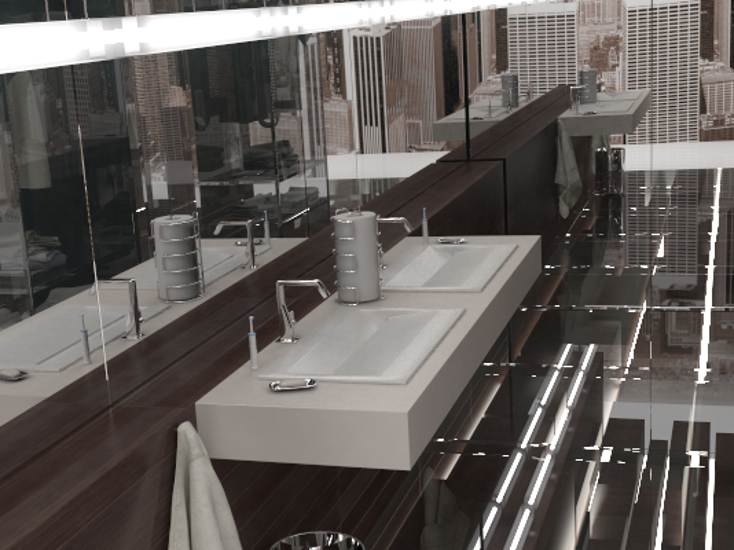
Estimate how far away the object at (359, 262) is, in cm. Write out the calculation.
Edges: (355, 211), (359, 302)
True span ≈ 26.7 cm
Span in pixels = √((359 - 355)² + (302 - 211)²) = 91 px
Focal length ≈ 1220 px
Distance = focal length · true span / span in pixels = 1220 · 26.7 / 91 = 358.0 cm
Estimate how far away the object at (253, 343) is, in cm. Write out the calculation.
Edges: (250, 316), (255, 371)
True span ≈ 13.4 cm
Span in pixels = √((255 - 250)² + (371 - 316)²) = 55 px
Distance = focal length · true span / span in pixels = 1220 · 13.4 / 55 = 297.2 cm
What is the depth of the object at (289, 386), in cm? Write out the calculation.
Edges: (268, 386), (316, 383)
True span ≈ 11.0 cm
Span in pixels = √((316 - 268)² + (386 - 383)²) = 48 px
Distance = focal length · true span / span in pixels = 1220 · 11.0 / 48 = 279.6 cm
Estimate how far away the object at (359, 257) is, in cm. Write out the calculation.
Edges: (355, 211), (359, 303)
True span ≈ 26.9 cm
Span in pixels = √((359 - 355)² + (303 - 211)²) = 92 px
Distance = focal length · true span / span in pixels = 1220 · 26.9 / 92 = 356.7 cm
